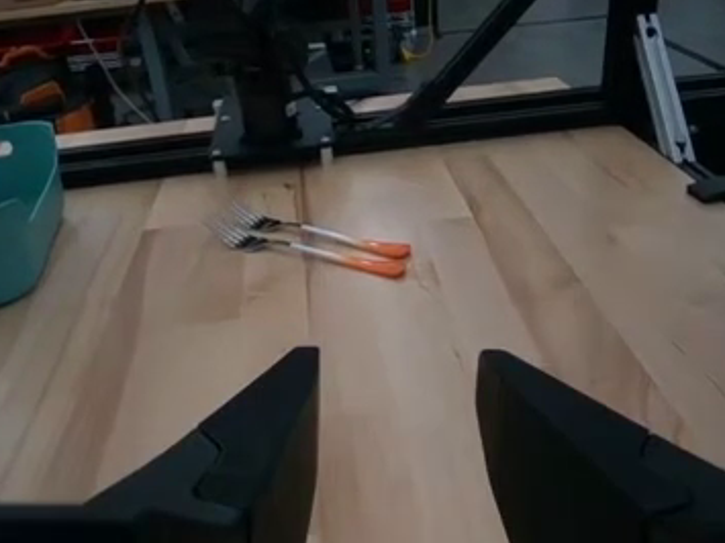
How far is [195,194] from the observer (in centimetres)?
62.4

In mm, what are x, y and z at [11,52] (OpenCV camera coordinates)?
(-1606, -1003, 2968)

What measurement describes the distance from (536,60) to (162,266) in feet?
10.596

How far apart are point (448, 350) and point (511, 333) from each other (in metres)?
0.042

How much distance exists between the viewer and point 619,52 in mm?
650

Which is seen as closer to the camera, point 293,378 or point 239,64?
point 293,378

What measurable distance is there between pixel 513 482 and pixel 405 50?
368.0 cm

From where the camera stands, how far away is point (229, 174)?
2.151ft

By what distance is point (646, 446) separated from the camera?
0.237 ft

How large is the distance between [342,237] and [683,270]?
0.245 m

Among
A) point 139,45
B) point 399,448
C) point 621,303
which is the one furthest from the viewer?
point 139,45

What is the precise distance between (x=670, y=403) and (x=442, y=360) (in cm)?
12.3

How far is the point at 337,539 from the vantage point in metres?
0.290

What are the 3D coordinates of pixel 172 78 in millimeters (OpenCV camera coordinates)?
(-894, -908, 3085)

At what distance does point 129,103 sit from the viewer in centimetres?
292.1

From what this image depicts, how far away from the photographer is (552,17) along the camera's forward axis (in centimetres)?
402.8

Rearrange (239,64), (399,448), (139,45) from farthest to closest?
(139,45)
(239,64)
(399,448)

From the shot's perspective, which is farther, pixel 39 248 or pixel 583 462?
pixel 39 248

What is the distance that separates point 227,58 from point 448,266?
0.989 feet

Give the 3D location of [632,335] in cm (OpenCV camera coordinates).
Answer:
(15.9, 3.8, 39.4)

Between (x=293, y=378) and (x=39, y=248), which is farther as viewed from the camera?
(x=39, y=248)

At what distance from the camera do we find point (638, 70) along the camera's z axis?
25.40 inches

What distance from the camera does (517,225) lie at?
52.1 cm
